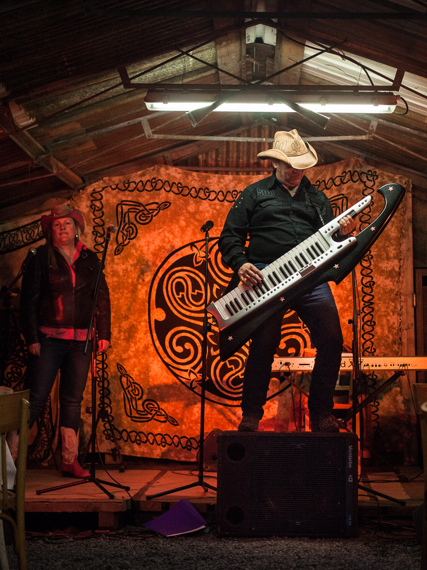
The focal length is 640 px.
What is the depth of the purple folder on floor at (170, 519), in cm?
402.7
